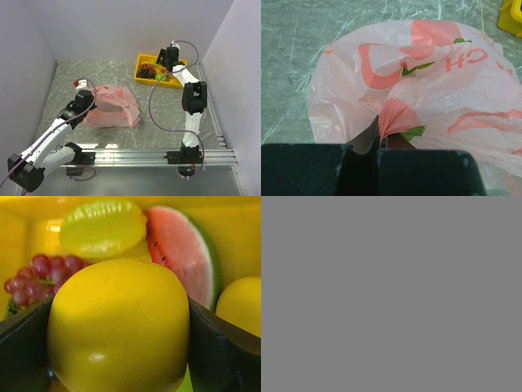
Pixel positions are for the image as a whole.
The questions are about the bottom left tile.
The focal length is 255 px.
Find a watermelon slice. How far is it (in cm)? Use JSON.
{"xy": [184, 262], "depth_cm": 23.4}
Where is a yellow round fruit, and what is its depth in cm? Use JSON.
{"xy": [117, 343], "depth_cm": 10.3}
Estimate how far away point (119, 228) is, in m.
0.25
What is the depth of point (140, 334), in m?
0.10
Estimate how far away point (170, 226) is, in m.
0.24
